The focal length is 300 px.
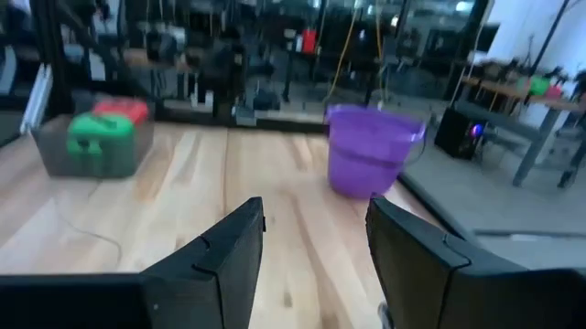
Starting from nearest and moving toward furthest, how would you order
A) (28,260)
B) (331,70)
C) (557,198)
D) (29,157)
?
(28,260) → (29,157) → (557,198) → (331,70)

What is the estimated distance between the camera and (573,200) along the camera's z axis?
269.3 cm

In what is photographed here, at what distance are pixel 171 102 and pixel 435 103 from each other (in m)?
4.688

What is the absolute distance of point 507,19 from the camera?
3484 millimetres

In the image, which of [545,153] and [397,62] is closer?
[545,153]

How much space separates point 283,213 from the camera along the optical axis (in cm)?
46.1

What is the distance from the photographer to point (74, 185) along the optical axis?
0.444 m

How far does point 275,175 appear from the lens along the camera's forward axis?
22.30 inches

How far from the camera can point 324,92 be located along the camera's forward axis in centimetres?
434.2

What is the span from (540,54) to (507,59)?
32.8 centimetres

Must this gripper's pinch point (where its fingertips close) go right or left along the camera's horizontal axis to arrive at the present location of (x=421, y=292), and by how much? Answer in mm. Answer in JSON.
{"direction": "right", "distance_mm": 20}

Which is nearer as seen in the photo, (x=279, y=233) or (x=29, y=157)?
(x=279, y=233)

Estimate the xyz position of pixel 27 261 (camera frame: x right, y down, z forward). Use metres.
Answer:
(-0.280, 0.107, 0.314)

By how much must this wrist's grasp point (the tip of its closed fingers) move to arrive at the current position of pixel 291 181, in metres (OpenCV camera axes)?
(-0.007, 0.018, 0.447)

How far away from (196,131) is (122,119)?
0.241 meters

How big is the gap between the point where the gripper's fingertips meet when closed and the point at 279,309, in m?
0.240

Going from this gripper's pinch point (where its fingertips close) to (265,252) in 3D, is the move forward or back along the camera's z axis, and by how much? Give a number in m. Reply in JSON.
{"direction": "forward", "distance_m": 0.268}

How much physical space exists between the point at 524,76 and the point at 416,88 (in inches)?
64.10

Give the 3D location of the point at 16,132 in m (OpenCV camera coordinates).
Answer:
(-0.527, -0.055, 0.568)

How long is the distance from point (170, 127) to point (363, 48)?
13.082ft

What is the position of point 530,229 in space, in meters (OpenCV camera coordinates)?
(1.742, 0.495, 2.127)

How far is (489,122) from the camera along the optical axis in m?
3.047

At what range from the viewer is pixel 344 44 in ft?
13.219

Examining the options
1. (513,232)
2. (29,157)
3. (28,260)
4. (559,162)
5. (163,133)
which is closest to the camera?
(28,260)

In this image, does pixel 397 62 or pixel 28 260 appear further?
pixel 397 62

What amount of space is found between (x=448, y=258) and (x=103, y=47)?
2.507ft

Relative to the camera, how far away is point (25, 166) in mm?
470
